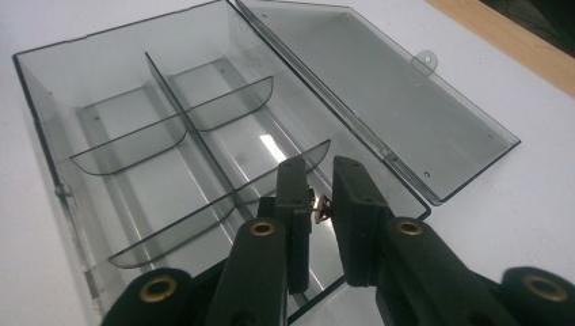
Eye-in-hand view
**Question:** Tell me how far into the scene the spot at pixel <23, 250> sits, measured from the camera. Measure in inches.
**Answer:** 5.7

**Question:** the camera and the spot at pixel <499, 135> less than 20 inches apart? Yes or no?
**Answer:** Yes

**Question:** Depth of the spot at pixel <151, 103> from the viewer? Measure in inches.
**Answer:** 7.8

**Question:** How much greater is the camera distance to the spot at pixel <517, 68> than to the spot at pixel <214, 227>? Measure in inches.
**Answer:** 3.8

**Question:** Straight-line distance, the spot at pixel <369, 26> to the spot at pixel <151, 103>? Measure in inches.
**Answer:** 7.8

